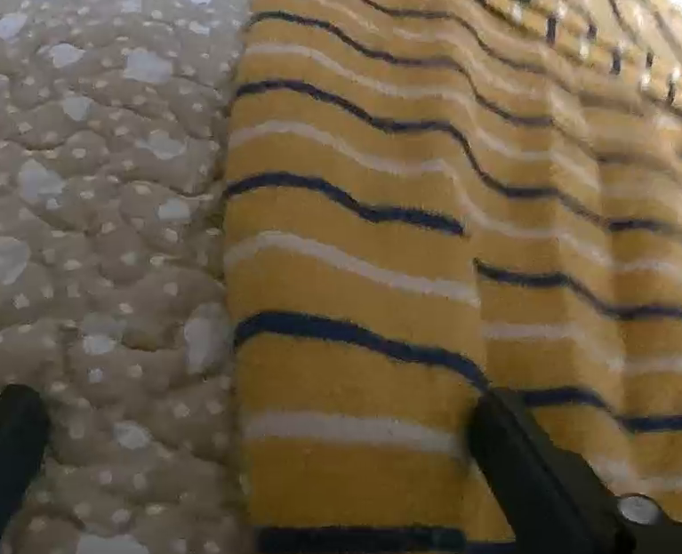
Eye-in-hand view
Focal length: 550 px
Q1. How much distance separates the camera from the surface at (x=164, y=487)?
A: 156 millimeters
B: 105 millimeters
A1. B

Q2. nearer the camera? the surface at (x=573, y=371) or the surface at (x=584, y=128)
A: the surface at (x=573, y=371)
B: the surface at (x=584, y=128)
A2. A

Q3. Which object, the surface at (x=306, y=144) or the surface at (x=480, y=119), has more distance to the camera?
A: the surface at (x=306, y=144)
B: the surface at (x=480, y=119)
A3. B

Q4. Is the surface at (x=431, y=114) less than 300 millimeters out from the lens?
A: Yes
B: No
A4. A

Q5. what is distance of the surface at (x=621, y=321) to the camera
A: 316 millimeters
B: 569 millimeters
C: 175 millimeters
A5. C

